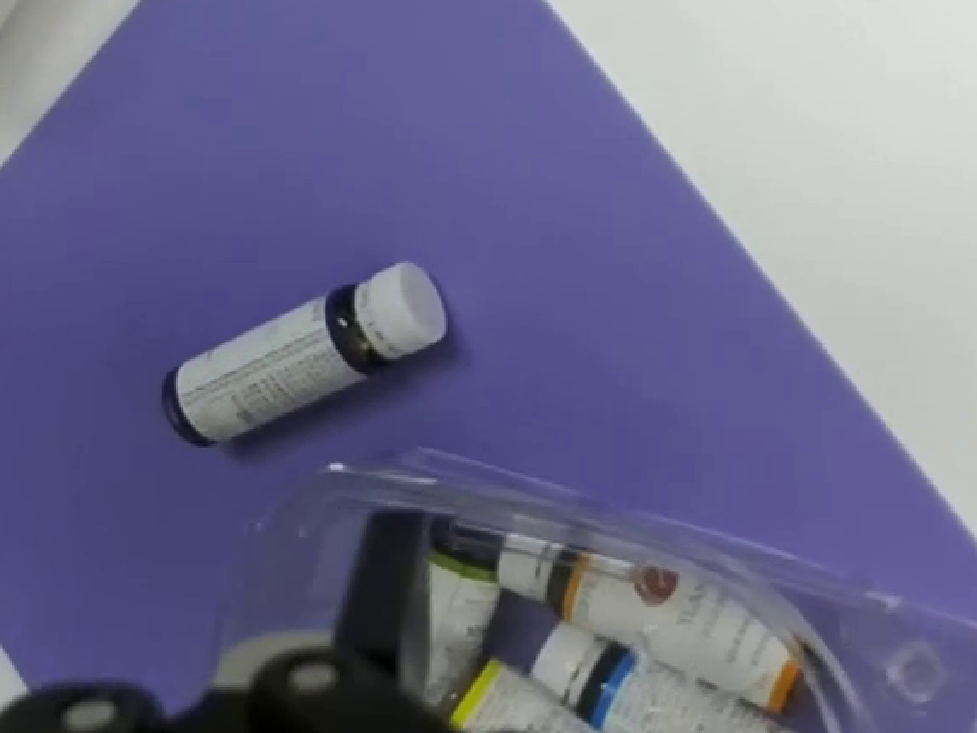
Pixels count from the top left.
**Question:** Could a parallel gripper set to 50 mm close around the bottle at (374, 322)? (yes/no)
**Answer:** yes

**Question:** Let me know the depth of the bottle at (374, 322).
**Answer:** 317 mm

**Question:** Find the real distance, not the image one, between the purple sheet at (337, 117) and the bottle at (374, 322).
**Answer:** 62 mm

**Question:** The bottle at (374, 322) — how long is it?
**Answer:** 83 mm

